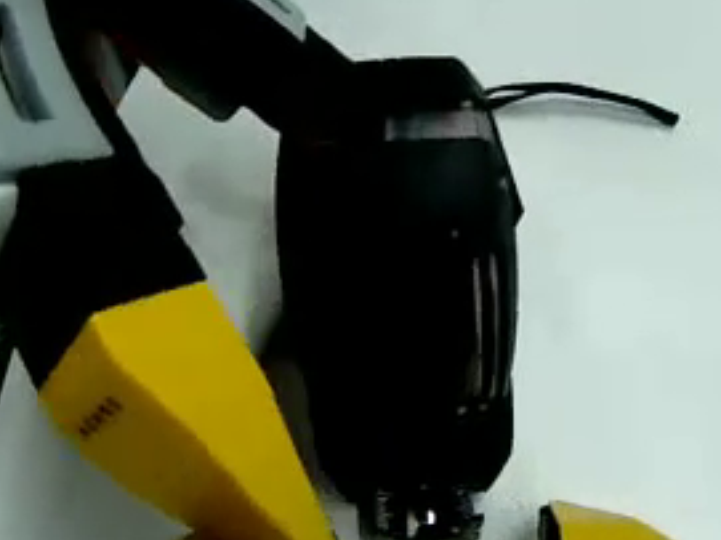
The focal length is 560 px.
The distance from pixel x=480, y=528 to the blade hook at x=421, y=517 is 1.6 cm.
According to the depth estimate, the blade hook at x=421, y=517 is 12.0 cm from the camera.
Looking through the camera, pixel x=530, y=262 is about 18.1 cm away.
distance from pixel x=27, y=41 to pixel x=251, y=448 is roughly 7.1 cm
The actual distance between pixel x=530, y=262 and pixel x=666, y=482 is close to 8.5 cm.
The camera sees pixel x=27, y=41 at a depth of 7.2 cm.
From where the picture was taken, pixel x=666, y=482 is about 12.7 cm away.
